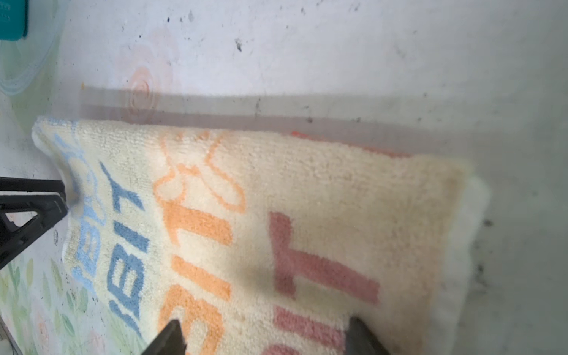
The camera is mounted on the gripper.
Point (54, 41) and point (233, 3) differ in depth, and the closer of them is point (233, 3).
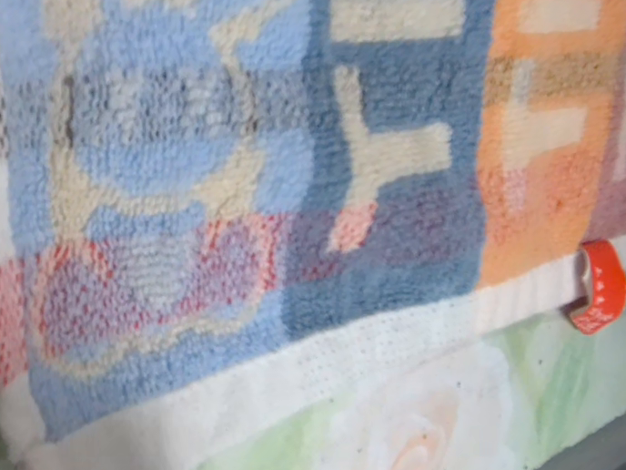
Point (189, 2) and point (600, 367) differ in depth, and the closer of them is point (189, 2).
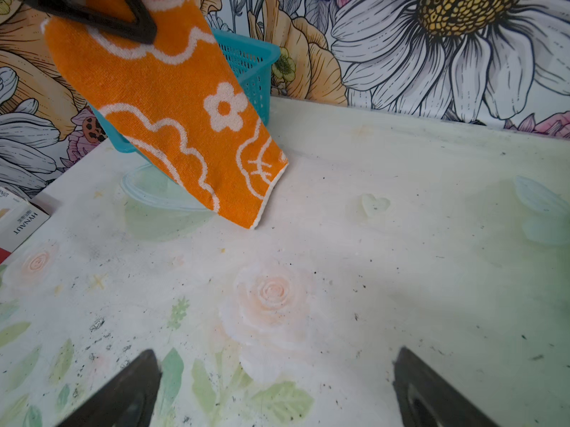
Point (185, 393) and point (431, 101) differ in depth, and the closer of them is point (185, 393).
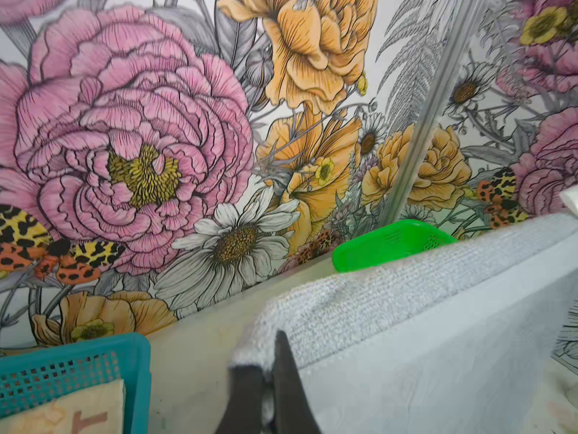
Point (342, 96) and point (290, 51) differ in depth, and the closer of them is point (290, 51).
